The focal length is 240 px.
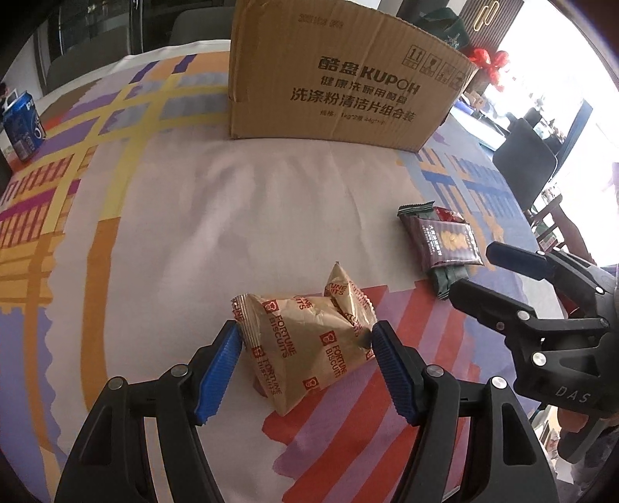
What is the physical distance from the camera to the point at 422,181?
0.235 m

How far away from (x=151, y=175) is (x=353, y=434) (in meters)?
0.246

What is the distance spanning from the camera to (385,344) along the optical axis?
0.094m

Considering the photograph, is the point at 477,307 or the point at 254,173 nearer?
the point at 477,307

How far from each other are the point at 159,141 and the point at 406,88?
24.4 cm

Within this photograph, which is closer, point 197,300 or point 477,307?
point 477,307

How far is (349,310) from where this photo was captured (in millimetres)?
111

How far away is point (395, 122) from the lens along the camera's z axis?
0.676 ft

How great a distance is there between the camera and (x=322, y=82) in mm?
155

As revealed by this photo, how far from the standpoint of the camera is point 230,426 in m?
0.105

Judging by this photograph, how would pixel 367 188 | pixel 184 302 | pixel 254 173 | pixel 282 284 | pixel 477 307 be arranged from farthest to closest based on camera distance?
1. pixel 367 188
2. pixel 254 173
3. pixel 282 284
4. pixel 184 302
5. pixel 477 307

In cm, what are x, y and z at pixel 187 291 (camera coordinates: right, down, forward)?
(-7.3, 1.8, 13.2)

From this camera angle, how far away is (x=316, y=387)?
0.335 feet

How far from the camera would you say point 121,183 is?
0.500 ft

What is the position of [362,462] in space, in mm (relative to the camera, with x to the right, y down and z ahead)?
(36, 127, 108)

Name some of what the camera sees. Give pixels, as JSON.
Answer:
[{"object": "dark chair", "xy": [525, 170]}]

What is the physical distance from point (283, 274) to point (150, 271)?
0.294ft

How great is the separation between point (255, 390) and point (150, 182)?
177 millimetres
